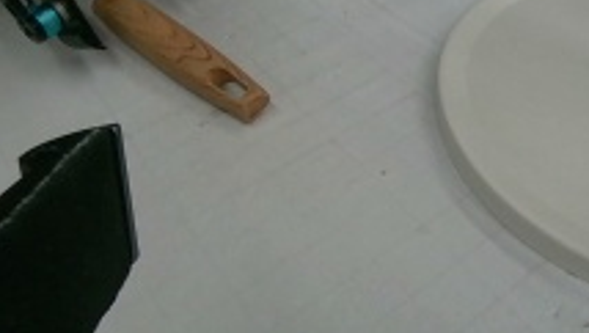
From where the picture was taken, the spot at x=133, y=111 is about 11.2 inches away.
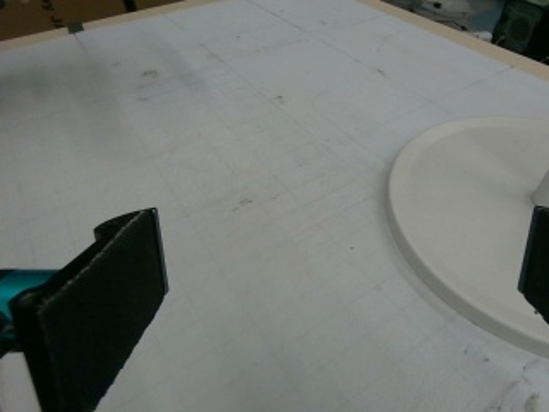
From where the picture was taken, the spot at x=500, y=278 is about 7.8 inches away.
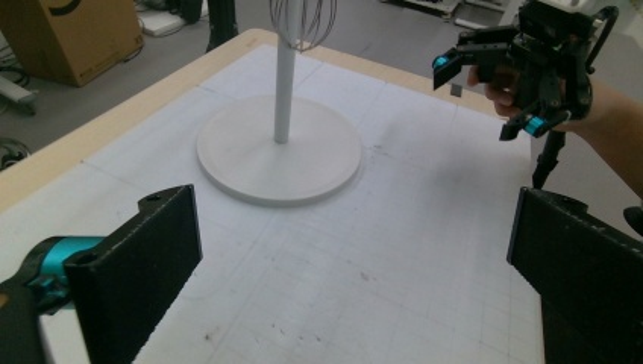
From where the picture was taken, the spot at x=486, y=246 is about 14.1 inches away.
